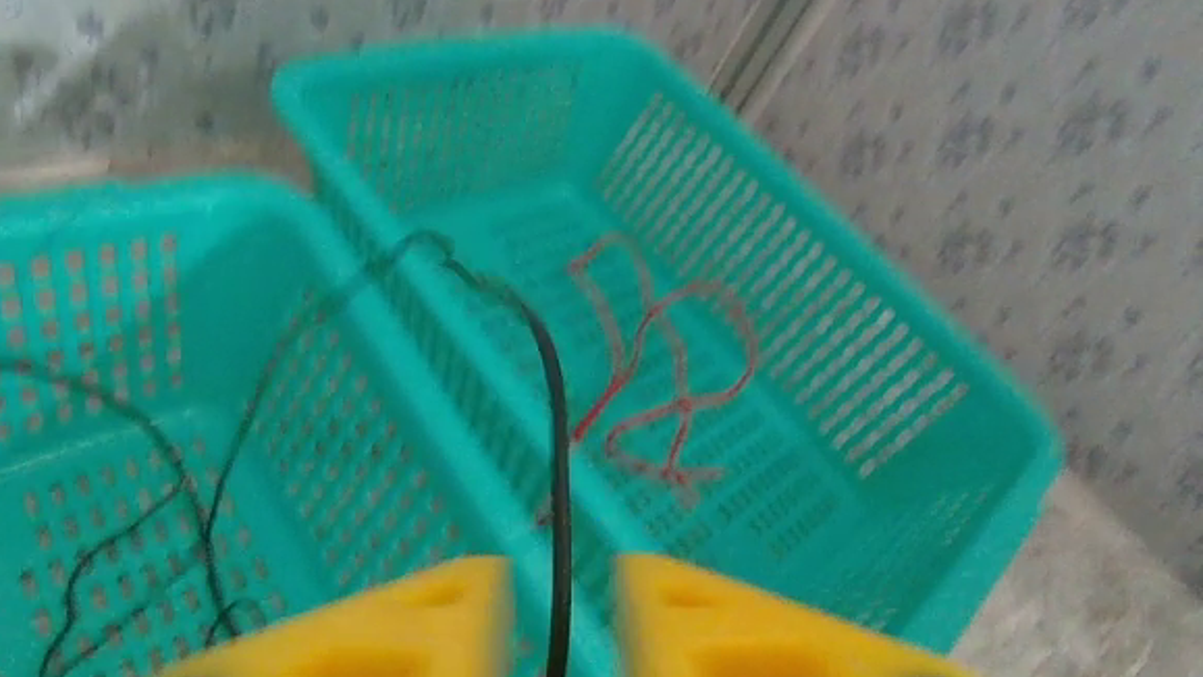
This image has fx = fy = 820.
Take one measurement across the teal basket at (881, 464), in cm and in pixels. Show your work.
Real span ≈ 35.2 cm
Edge pixels: (348, 56), (953, 640)
Span in pixels = √((953 − 348)² + (640 − 56)²) = 841 px
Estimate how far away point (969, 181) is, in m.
0.64
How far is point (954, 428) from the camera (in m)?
0.42
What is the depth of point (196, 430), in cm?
34.1
